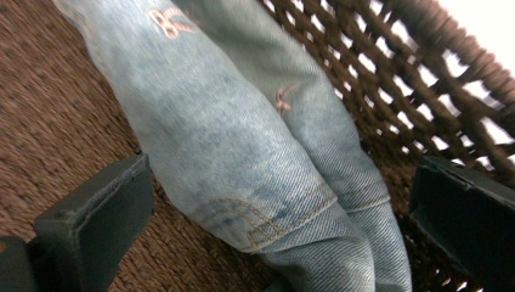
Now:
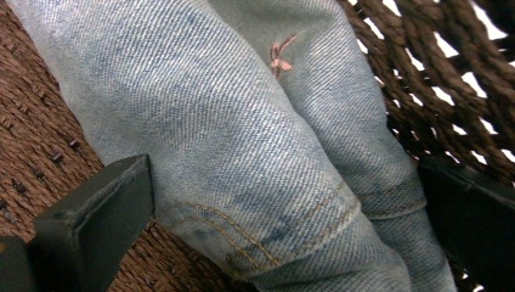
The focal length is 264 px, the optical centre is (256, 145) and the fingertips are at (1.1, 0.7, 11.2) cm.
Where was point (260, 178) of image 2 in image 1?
[271, 177]
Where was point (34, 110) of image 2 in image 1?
[99, 136]
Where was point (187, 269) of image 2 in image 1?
[209, 263]
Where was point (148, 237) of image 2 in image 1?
[179, 237]
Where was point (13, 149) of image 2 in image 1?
[81, 164]
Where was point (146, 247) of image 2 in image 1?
[176, 245]
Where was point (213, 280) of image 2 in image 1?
[229, 273]
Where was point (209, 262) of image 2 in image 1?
[227, 255]
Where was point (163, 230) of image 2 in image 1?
[191, 231]
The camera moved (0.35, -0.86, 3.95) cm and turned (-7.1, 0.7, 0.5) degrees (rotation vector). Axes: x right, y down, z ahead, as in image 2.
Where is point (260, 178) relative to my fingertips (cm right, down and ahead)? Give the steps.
Match in image 1: (271, 177)
Lens distortion: small
Without the rotation = (271, 177) rotated by (7.1, -0.7, -0.5) degrees = (268, 144)
Shift in y = 144 - 178 = -34 px
Pixels from centre = 144 - 145 = -1 px
Depth = (focal length * move down - pixels from centre * move ahead) / shift = (264 * (-0.86) - (-1) * 3.95) / (-34) = (-227.04 - (-3.95)) / (-34) = -223.09 / (-34) = 6.6 cm
Right of the camera = (x - centre x) * depth / focal length = (260 - 256) * 6.6 / 264 = 0.1 cm
Down from the camera = (y - centre y) * depth / focal length = (178 - 145) * 6.6 / 264 = 0.8 cm
From the fingertips = (right, down, depth) - fingertips = (0.1, 0.8, 6.6) - (1.1, 0.7, 11.2) = (-1.0, 0.1, -4.6) cm
Is that point where the fingertips would close? maybe
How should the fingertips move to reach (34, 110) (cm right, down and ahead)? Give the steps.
Match in image 1: (99, 136)
Lens distortion: small
Without the rotation = (99, 136) rotated by (7.1, -0.7, -0.5) degrees = (92, 104)
Shift in x = 92 - 34 = 58 px
Pixels from centre = 92 - 256 = -164 px
Depth = (focal length * move right - pixels from centre * move ahead) / shift = (264 * 0.35 - (-164) * 3.95) / 58 = (92.4 - (-647.8)) / 58 = 740.2 / 58 = 12.8 cm
Right of the camera = (x - centre x) * depth / focal length = (34 - 256) * 12.8 / 264 = -10.8 cm
Down from the camera = (y - centre y) * depth / focal length = (110 - 145) * 12.8 / 264 = -1.7 cm
From the fingertips = (right, down, depth) - fingertips = (-10.8, -1.7, 12.8) - (1.1, 0.7, 11.2) = (-11.9, -2.4, 1.6) cm
Is that point where the fingertips would close? no
